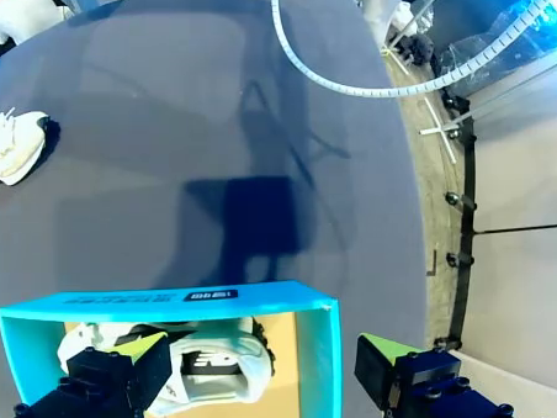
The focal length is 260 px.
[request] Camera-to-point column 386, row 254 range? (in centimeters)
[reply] 37.7
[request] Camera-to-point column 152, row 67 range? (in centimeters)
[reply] 36.1
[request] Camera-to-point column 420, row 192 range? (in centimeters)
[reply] 132.7
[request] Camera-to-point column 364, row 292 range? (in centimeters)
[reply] 36.1
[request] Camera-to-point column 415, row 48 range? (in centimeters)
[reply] 141.5
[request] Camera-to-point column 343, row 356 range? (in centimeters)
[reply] 34.0
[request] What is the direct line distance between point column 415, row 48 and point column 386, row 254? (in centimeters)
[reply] 181.1
